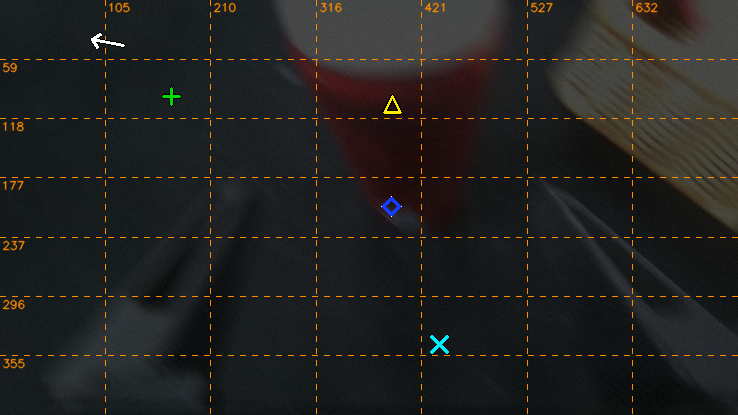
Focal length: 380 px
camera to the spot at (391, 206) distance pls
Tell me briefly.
Looking through the camera, the spot at (391, 206) is about 17.8 centimeters away.

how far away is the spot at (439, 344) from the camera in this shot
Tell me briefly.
The spot at (439, 344) is at a depth of 19.7 centimeters.

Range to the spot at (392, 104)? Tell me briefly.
The distance from the camera to the spot at (392, 104) is 9.1 centimeters.

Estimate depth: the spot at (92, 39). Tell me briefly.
The depth of the spot at (92, 39) is 32.1 centimeters.

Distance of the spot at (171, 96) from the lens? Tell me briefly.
The spot at (171, 96) is at a depth of 28.4 centimeters.

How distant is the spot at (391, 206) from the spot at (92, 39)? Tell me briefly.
From the spot at (92, 39) to the spot at (391, 206) it is 32.3 centimeters.

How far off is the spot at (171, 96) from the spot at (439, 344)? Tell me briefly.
The spot at (439, 344) and the spot at (171, 96) are 26.1 centimeters apart.

